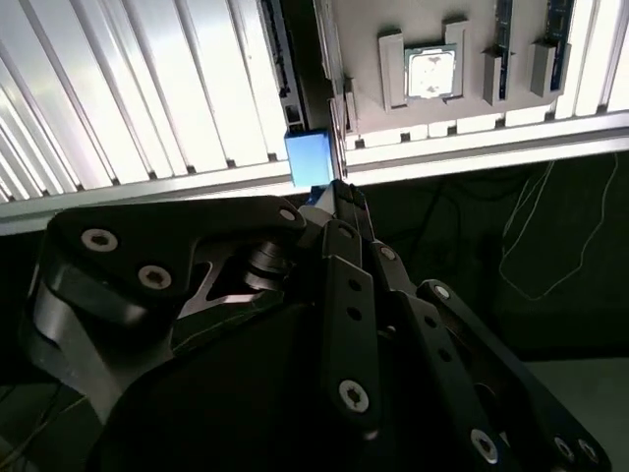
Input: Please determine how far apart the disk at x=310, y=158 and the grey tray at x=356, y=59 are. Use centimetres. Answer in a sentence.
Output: Going straight from the disk to the grey tray covers 15.5 cm.
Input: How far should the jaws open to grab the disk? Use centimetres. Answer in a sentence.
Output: The physical width of the disk comes out to 2.0 cm.
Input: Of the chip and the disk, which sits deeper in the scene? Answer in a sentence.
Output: Seen from the camera, of the chip and the disk the further one is the chip.
